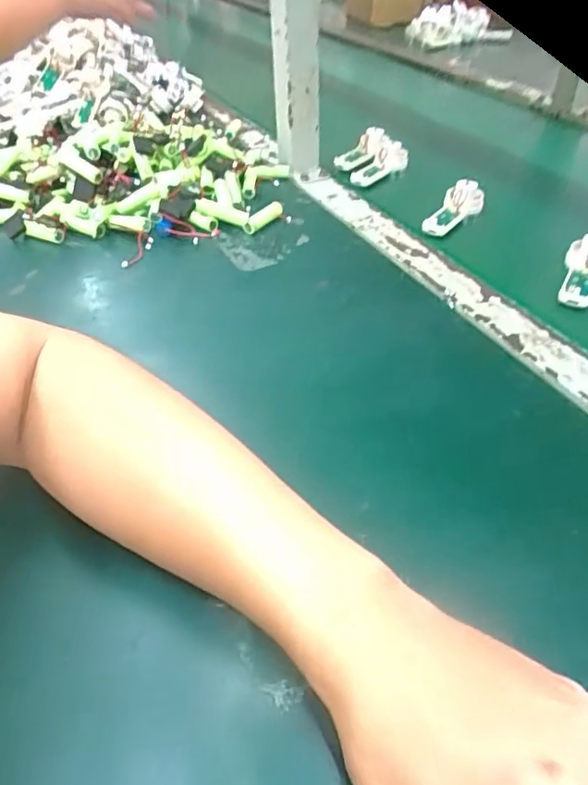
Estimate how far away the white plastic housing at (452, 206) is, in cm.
57.2
